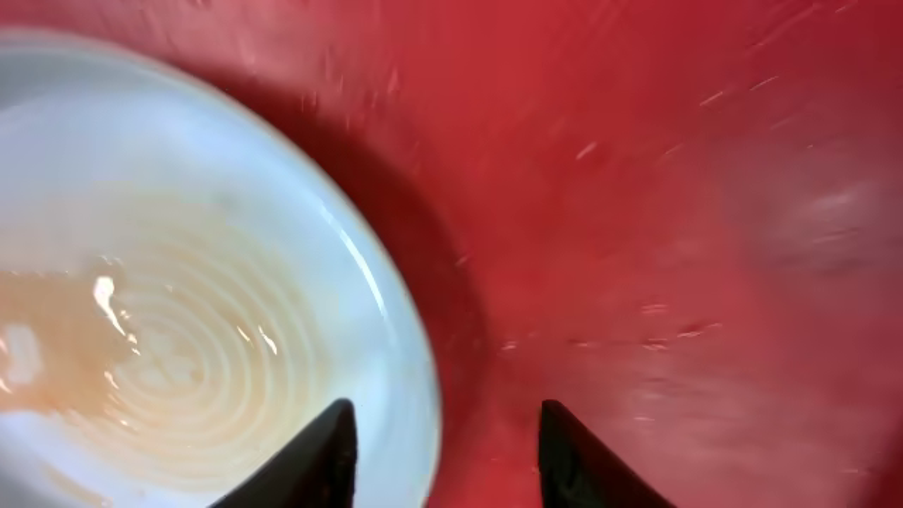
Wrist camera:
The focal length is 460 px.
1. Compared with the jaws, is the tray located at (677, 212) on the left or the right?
right
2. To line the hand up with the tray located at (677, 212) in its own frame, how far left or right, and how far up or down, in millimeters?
59 mm to the right, 32 mm up
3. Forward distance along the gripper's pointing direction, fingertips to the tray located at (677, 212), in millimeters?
38 mm
